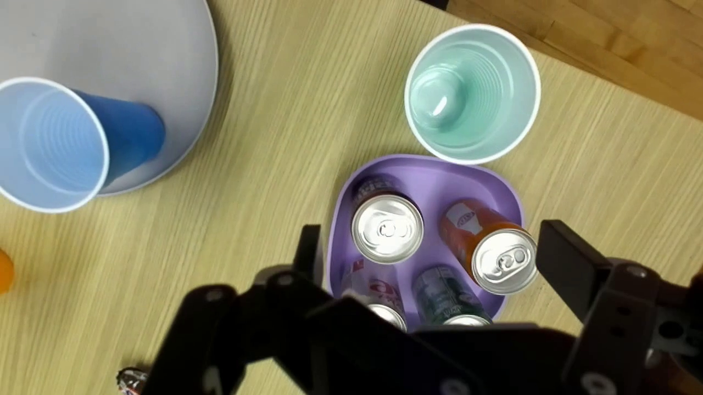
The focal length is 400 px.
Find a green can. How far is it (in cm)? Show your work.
Position in the image: (447, 302)
Edge pixels: (418, 309), (472, 291)
Size in pixels = √((472 − 418)² + (309 − 291)²) = 57 px
Real size ≈ 5.5 cm
Distance = focal length × real size ÷ size in pixels = 400 × 5.5 ÷ 57 = 38.6 cm
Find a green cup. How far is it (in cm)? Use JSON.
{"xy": [472, 85], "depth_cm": 37.2}
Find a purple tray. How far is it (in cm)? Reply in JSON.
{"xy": [440, 181], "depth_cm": 40.5}
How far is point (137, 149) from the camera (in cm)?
32.7
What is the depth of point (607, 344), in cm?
8.3
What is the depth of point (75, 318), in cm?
43.2
